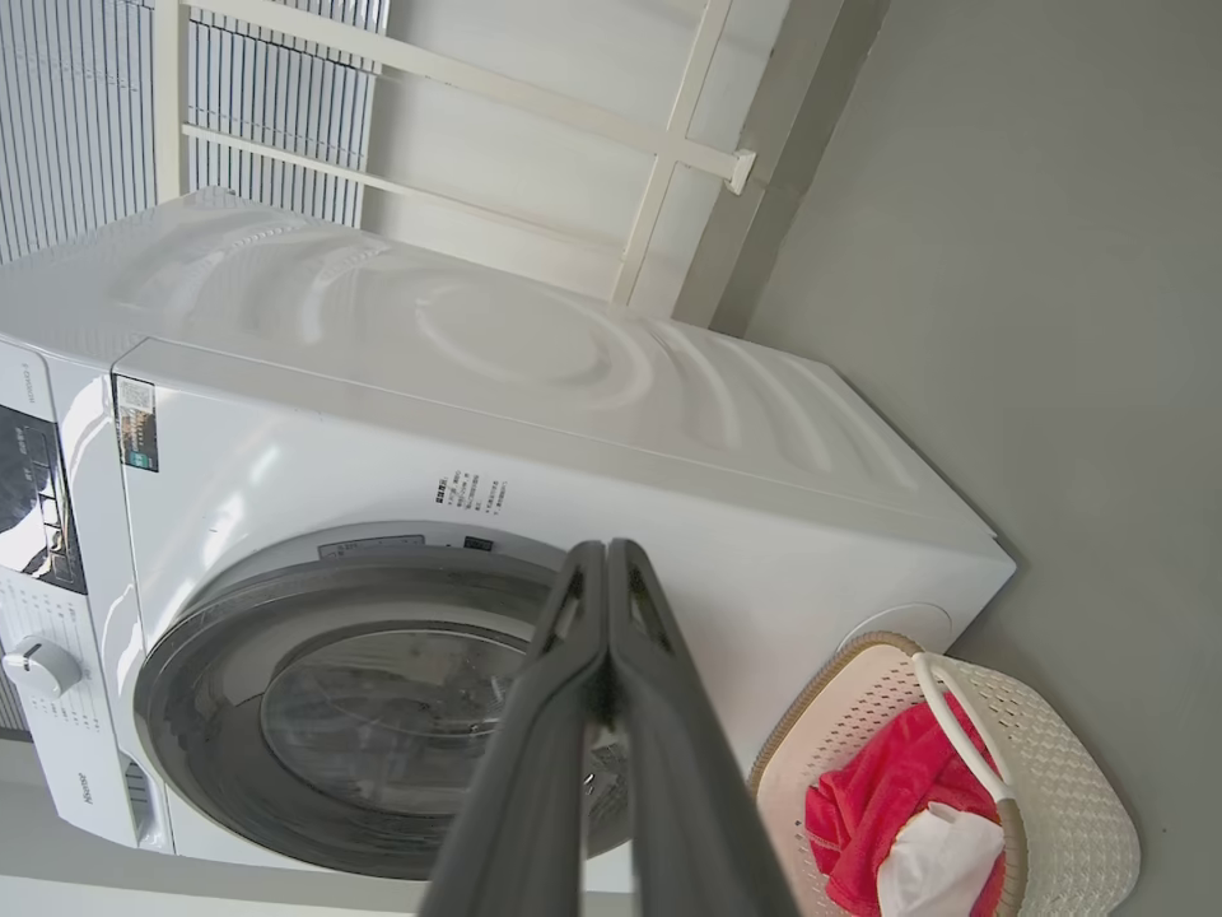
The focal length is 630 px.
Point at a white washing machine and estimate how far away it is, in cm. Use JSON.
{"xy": [301, 431], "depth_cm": 41.3}
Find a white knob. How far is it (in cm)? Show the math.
Pixel: (41, 666)
Opposite edges: (16, 644), (64, 692)
Apparent size = √((64 - 16)² + (692 - 644)²) = 68 px
Actual size ≈ 5.5 cm
Depth = focal length · actual size / apparent size = 630 · 5.5 / 68 = 51.0 cm
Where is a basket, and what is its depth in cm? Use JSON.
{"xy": [1071, 832], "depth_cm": 36.8}
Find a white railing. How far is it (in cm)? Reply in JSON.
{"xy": [663, 142], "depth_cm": 116.5}
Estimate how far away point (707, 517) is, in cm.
46.5
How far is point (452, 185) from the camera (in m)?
1.235
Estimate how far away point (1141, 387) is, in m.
0.464
